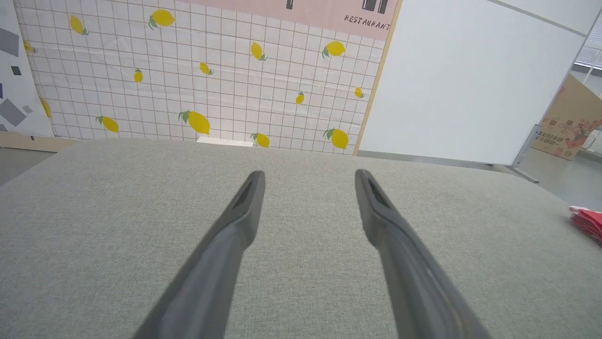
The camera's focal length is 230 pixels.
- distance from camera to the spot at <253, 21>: 76 centimeters
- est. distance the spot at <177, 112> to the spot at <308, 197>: 77 centimeters
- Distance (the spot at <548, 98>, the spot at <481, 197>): 136 centimeters
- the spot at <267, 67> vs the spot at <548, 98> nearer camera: the spot at <267, 67>
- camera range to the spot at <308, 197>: 33 centimeters
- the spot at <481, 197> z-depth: 41 centimeters
